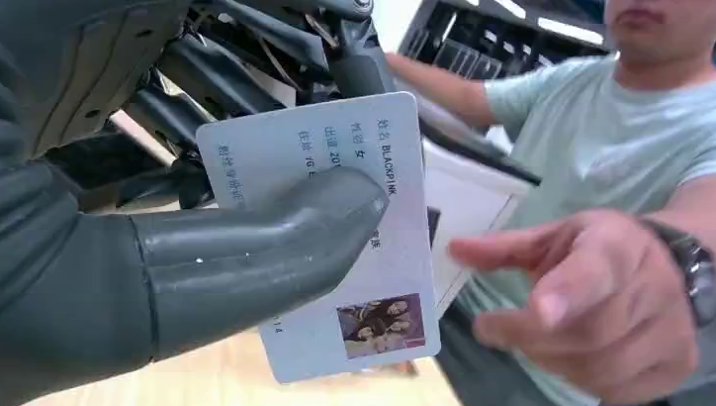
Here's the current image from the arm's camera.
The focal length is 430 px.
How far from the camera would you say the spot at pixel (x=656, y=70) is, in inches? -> ~22.7 inches
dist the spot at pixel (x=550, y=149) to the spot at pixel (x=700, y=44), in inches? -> ~8.9 inches
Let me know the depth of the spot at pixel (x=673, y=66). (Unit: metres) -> ~0.563 metres
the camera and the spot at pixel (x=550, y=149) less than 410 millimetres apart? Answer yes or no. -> No
